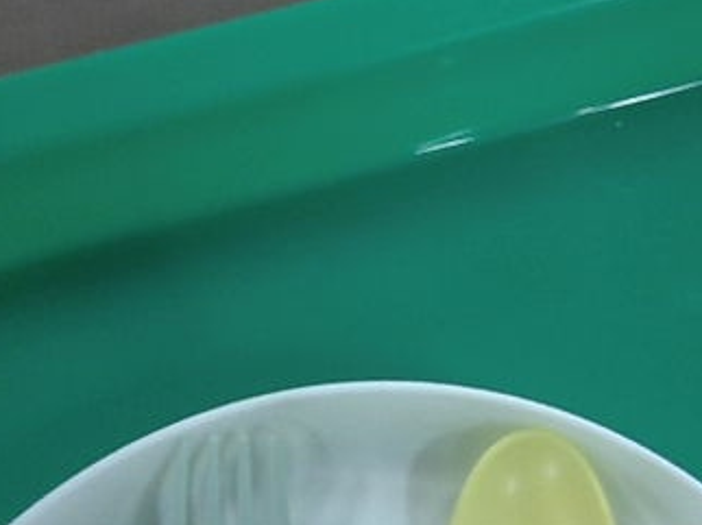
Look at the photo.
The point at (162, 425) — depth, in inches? 7.7 in
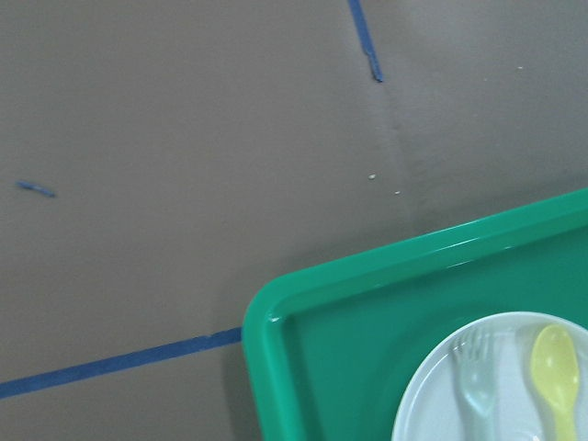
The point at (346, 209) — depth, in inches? 12.9 in
